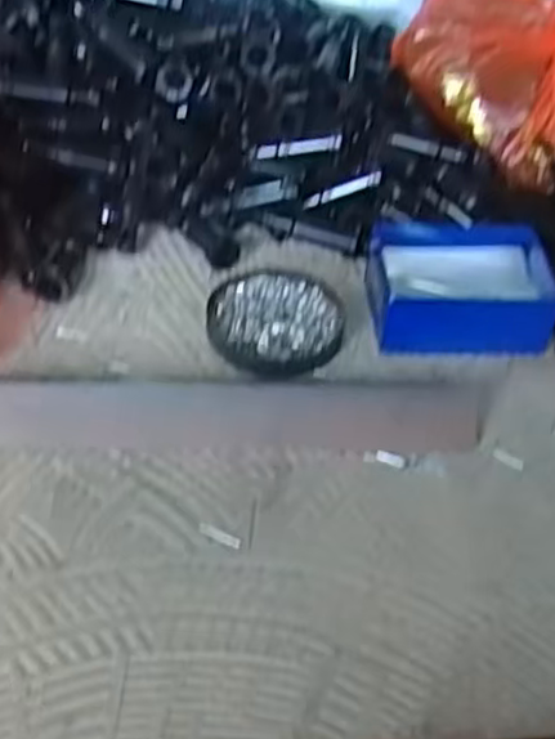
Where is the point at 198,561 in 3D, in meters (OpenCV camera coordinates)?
(-0.039, 0.095, 0.458)

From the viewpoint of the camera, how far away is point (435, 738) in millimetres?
401

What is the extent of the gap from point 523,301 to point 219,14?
0.993ft

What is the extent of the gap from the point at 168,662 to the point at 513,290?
1.087 feet

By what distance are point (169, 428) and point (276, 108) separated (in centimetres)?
25.8

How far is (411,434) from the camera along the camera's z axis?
0.525m

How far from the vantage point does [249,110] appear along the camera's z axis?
656 millimetres

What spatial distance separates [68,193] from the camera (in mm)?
633

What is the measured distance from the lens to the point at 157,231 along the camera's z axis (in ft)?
2.120

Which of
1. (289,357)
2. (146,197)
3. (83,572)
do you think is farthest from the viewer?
(146,197)

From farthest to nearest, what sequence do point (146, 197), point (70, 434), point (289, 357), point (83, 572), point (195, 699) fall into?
1. point (146, 197)
2. point (289, 357)
3. point (70, 434)
4. point (83, 572)
5. point (195, 699)

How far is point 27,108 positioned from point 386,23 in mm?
362

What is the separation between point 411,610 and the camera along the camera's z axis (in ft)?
1.460

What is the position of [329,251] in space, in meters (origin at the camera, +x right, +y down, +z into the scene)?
(0.036, -0.083, 0.650)

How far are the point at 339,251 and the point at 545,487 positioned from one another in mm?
230

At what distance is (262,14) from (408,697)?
509 millimetres

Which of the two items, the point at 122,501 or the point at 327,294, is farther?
the point at 327,294

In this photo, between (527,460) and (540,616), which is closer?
(540,616)

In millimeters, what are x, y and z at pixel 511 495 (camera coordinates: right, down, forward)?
(129, 69, 504)

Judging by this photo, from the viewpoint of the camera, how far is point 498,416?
0.545 m

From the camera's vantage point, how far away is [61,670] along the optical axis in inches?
16.16

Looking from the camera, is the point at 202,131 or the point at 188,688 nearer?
the point at 188,688

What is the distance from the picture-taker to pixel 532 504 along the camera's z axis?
50.0 centimetres
